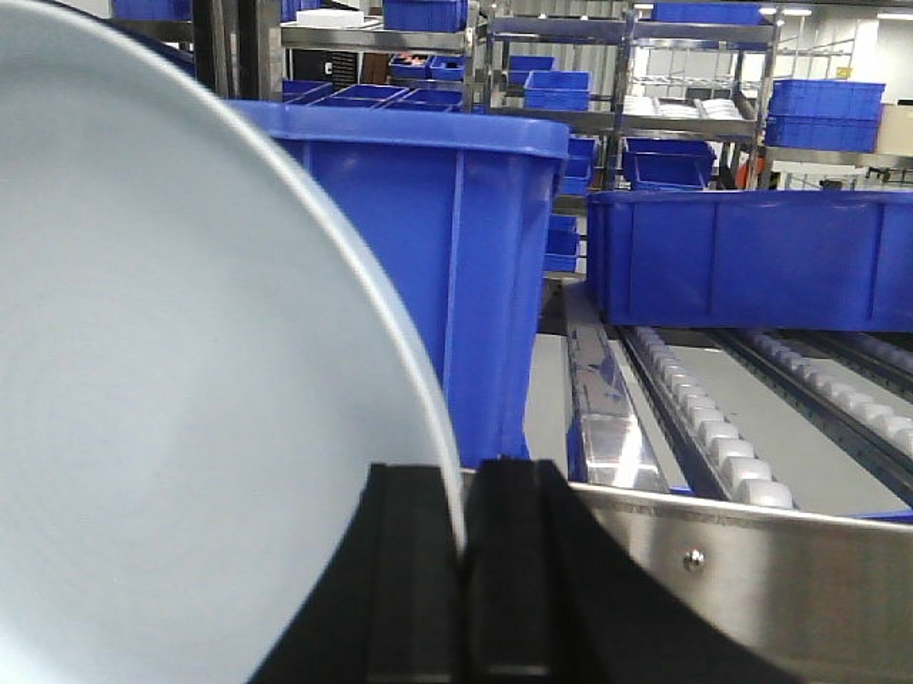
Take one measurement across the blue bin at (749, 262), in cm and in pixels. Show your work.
Real size ≈ 16.2 cm
Edge pixels: (749, 327), (751, 193)
Apparent size = sqrt((751 - 749)^2 + (327 - 193)^2) = 134 px
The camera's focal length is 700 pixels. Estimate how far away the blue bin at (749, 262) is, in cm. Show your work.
Distance from the camera = focal length * real size / apparent size = 700 * 16.2 / 134 = 84.6 cm
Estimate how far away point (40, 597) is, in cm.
15.1
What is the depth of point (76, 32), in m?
0.12
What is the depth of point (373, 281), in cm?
11.4
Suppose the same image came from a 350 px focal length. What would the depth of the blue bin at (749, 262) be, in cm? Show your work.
Distance from the camera = focal length * real size / apparent size = 350 * 16.2 / 134 = 42.3 cm
